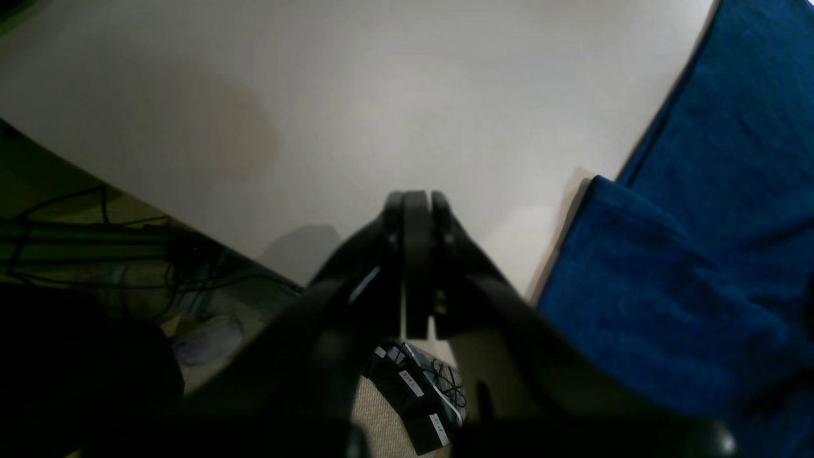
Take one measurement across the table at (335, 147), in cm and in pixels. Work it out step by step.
Actual span ≈ 31.3 cm
Edge pixels: (46, 147), (633, 147)
Apparent span = 633 - 46 = 587 px
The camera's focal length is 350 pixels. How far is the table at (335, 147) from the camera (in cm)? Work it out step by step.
Distance = focal length * actual span / apparent span = 350 * 31.3 / 587 = 18.7 cm
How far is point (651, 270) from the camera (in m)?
0.184
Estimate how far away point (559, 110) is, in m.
0.188
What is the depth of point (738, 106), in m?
0.191
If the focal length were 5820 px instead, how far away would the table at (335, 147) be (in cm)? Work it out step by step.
Distance = focal length * actual span / apparent span = 5820 * 31.3 / 587 = 310.3 cm
